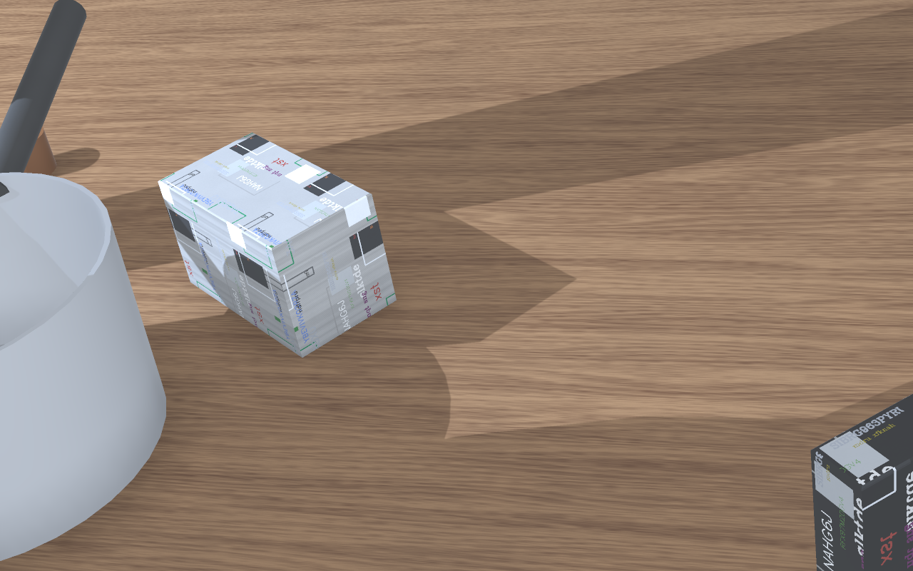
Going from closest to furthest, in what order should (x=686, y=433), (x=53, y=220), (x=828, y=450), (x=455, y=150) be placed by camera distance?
(x=828, y=450) → (x=686, y=433) → (x=53, y=220) → (x=455, y=150)

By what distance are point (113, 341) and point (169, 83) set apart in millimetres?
459

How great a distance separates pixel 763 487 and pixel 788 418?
51 millimetres

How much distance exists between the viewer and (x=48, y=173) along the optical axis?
3.617ft

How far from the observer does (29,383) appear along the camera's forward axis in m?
0.73

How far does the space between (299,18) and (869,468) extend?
2.559ft

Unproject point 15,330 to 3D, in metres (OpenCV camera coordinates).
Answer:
(-0.263, 0.027, 0.920)

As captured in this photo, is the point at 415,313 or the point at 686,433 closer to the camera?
the point at 686,433

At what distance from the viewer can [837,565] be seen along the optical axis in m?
0.62

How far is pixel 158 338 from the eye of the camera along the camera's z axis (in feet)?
2.98

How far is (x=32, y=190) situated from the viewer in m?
0.86

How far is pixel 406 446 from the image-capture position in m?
0.79

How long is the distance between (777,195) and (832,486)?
0.35 meters

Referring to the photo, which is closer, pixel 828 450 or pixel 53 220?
pixel 828 450

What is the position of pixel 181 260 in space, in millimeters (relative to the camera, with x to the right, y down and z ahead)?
(-174, -16, 977)

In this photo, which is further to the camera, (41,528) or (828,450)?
(41,528)

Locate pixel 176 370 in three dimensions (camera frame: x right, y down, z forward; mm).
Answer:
(-160, 48, 879)

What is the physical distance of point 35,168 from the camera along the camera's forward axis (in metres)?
1.09

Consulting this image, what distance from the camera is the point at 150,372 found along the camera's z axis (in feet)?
2.71

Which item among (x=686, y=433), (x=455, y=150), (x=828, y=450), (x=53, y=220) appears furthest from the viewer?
(x=455, y=150)

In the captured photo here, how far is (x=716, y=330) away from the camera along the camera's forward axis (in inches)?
32.48

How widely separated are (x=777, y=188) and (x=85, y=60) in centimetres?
60.9

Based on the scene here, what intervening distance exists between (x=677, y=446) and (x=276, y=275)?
23.8 centimetres
